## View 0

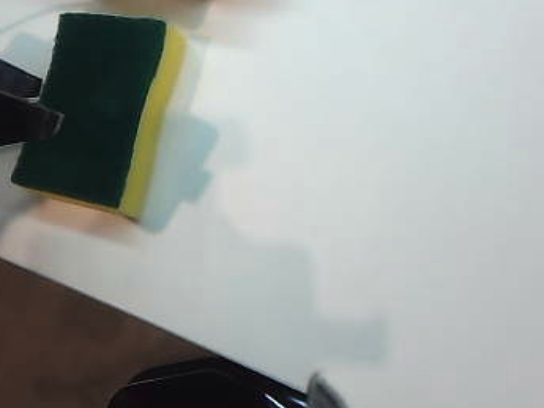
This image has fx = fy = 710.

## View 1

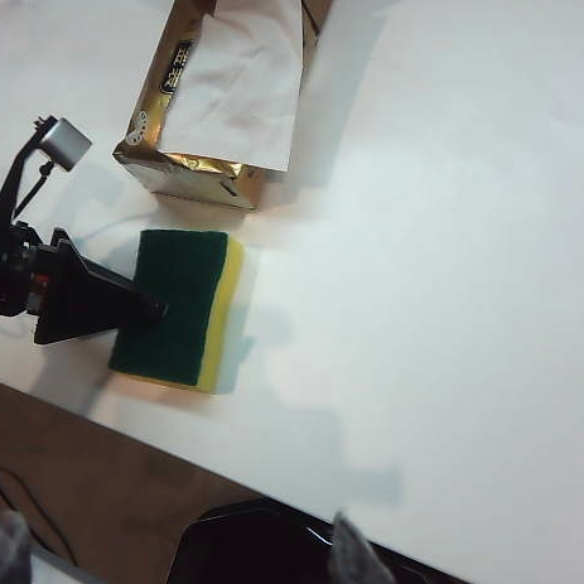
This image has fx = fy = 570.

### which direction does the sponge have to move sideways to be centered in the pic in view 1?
right

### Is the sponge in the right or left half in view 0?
left

